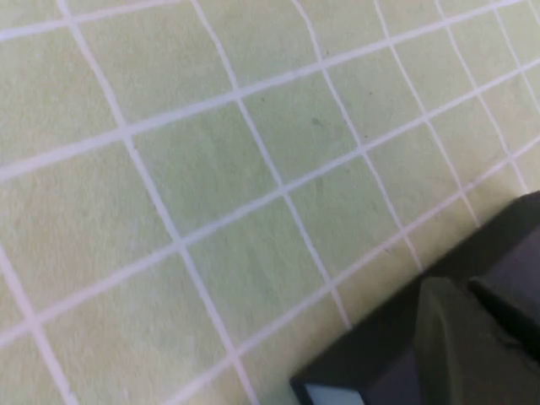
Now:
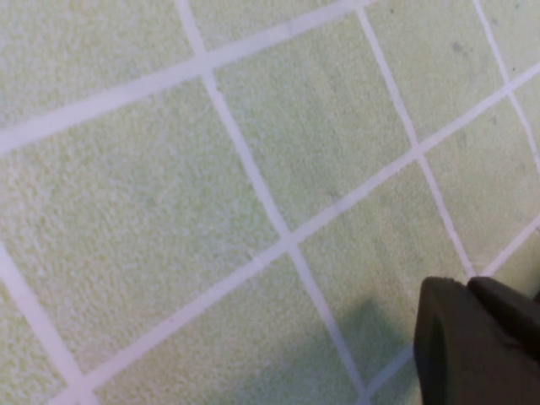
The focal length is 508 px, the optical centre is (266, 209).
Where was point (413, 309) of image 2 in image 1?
[277, 298]
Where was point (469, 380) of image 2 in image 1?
on the gripper
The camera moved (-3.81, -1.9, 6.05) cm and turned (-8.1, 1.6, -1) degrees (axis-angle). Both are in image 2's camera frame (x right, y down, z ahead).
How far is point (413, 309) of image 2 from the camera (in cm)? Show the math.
Match in image 1: (277, 298)
Lens distortion: small
Corrected for the turn = (277, 298) rotated by (8.1, -1.6, 1) degrees = (262, 225)
Shift in x = 262 − 413 = -151 px
Pixels from centre = 262 − 266 = -4 px
Depth = (focal length × move right − pixels from centre × move ahead) ÷ shift = (508 × (-3.81) − (-4) × 6.05) ÷ (-151) = (-1935.48 − (-24.2)) ÷ (-151) = -1911.28 ÷ (-151) = 12.7 cm
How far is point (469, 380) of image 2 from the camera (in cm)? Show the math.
Match in image 1: it moves with the camera, so can't triangulate
Estimated depth ≈ 7.3 cm
